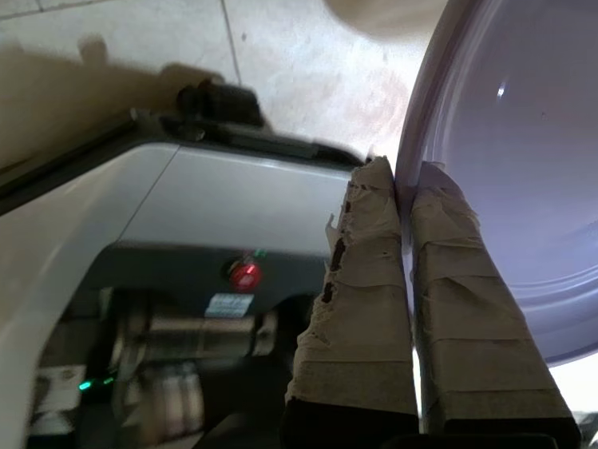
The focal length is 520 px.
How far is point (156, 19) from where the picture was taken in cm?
58.7

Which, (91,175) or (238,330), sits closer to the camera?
(91,175)

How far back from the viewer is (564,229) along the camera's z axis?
18.5 centimetres

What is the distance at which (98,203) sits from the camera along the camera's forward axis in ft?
1.37

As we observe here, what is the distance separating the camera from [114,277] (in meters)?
0.46

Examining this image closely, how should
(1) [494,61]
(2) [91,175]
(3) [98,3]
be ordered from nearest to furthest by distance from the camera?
(1) [494,61]
(2) [91,175]
(3) [98,3]

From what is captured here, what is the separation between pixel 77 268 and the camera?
0.45 metres

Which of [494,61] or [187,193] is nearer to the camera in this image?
[494,61]

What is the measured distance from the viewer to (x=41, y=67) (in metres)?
0.58

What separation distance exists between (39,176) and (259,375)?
0.789ft

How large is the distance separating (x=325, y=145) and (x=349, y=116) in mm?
239

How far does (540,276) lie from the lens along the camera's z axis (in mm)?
188

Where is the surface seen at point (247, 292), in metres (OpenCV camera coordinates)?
(-0.050, 0.067, 0.523)

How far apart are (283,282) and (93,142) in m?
0.22

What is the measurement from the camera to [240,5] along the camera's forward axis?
604 mm

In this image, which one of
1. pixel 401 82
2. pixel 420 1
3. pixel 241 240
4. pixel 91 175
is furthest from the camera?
pixel 401 82

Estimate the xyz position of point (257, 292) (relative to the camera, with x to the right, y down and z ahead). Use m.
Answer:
(-0.040, 0.067, 0.527)

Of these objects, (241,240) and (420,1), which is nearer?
(420,1)

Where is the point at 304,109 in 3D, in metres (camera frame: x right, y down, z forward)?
(0.009, -0.157, 0.708)

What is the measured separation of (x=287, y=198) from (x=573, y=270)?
12.08 inches

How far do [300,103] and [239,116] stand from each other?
6.61 inches

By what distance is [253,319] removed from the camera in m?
0.60

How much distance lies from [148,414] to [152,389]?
0.062 feet
